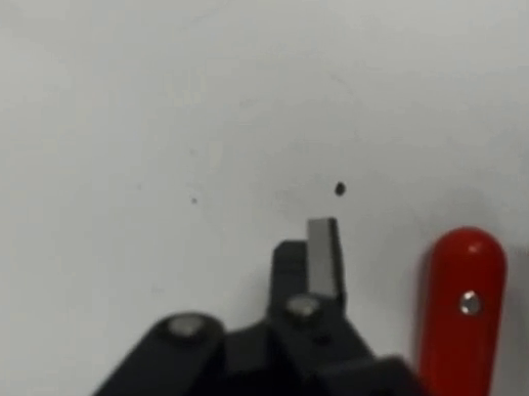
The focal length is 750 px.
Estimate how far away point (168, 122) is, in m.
0.185
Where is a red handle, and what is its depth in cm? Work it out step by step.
Location: (466, 260)
Edges: (423, 322), (497, 329)
Span in pixels = √((497 - 423)² + (329 - 322)²) = 74 px
Physical span ≈ 1.7 cm
Distance from the camera = focal length × physical span / span in pixels = 750 × 1.7 / 74 = 17.2 cm
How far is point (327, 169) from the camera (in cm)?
18.4
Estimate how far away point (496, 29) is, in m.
0.186
